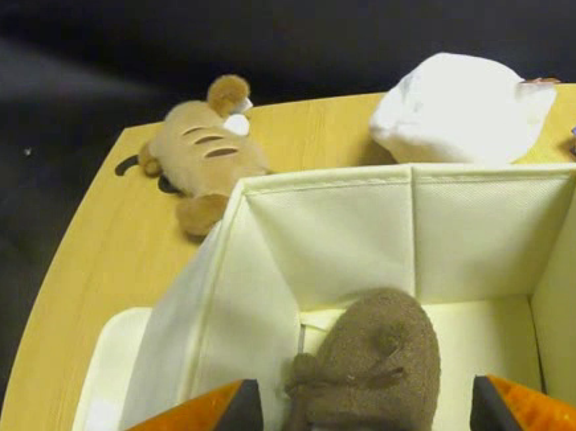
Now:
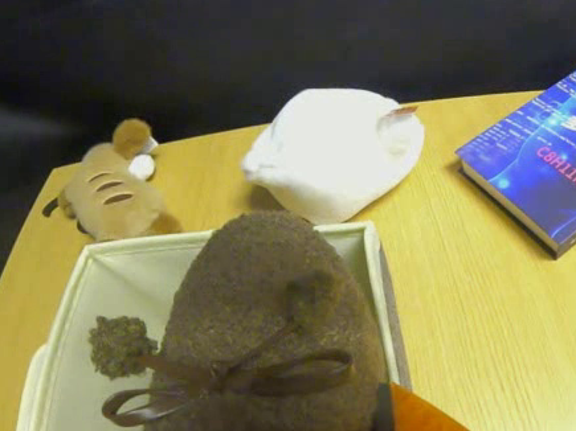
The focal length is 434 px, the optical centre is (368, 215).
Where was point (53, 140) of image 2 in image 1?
[126, 100]
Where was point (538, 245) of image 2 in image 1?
out of view
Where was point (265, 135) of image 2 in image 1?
[392, 96]
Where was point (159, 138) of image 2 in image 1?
[254, 99]
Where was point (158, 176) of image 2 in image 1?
[253, 138]
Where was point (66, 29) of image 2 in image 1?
out of view
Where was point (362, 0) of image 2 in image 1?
out of view
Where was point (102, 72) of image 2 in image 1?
[195, 29]
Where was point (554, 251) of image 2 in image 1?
out of view
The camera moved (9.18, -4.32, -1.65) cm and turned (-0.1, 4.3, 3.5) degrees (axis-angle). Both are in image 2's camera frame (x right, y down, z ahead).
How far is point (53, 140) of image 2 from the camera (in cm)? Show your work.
Same point in image 1: (126, 100)
Lens distortion: too large to triangulate
Depth: about 59.4 cm
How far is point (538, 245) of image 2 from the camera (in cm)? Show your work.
Same point in image 1: out of view, so can't triangulate
Depth: about 41.6 cm
